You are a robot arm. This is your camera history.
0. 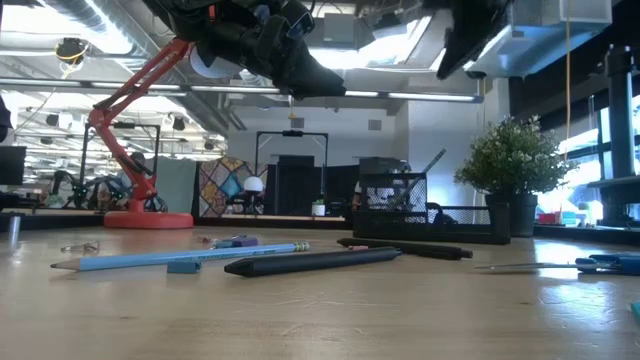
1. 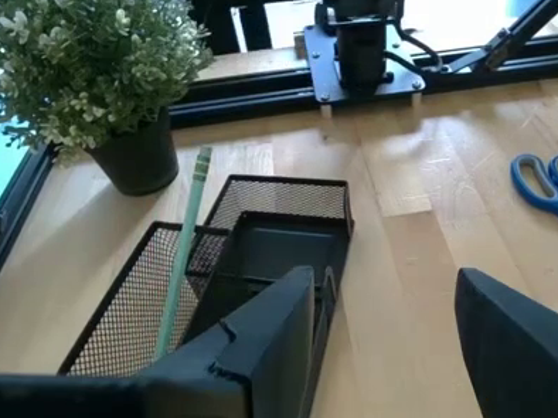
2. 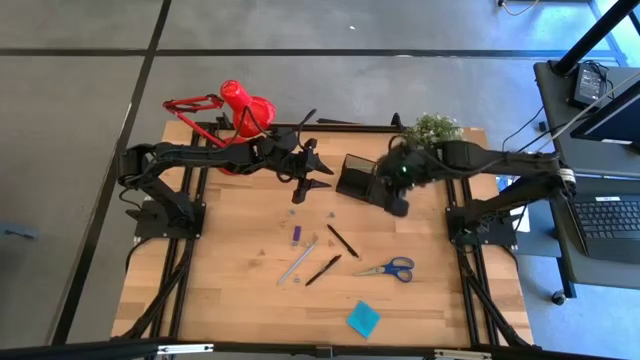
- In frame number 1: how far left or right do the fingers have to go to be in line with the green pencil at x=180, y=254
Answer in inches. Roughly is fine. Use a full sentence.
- The side-to-side move that centers the gripper on the green pencil at x=180, y=254 is 4 inches to the left.
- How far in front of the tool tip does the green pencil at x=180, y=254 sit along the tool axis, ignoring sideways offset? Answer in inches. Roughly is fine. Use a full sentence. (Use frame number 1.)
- Projected onto the approach axis, the distance from the fingertips to the green pencil at x=180, y=254 comes to 6 inches.
